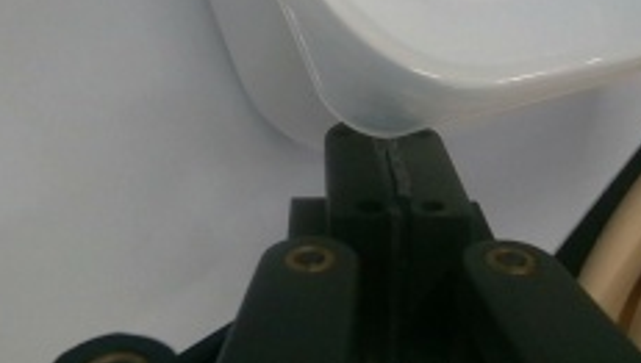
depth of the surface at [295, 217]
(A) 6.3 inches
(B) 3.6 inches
B
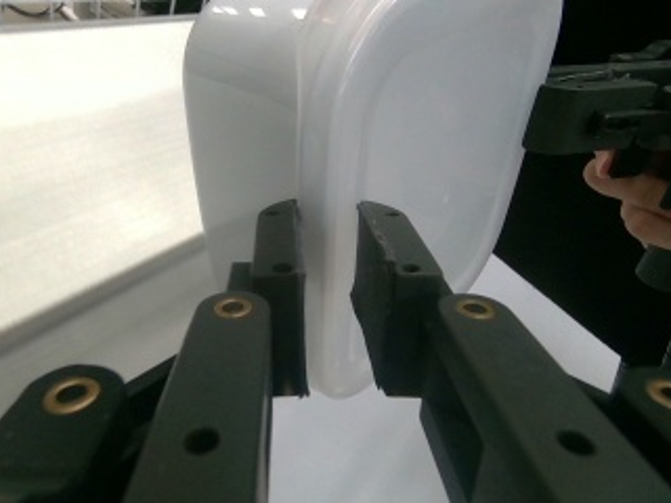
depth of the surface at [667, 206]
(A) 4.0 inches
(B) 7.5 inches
B
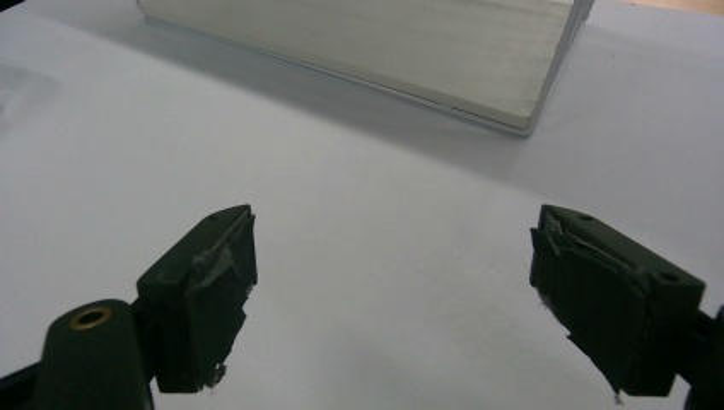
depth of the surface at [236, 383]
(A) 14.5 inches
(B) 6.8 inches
B
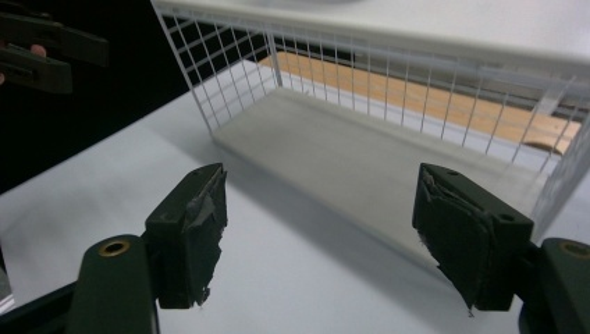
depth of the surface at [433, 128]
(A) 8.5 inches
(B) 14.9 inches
B
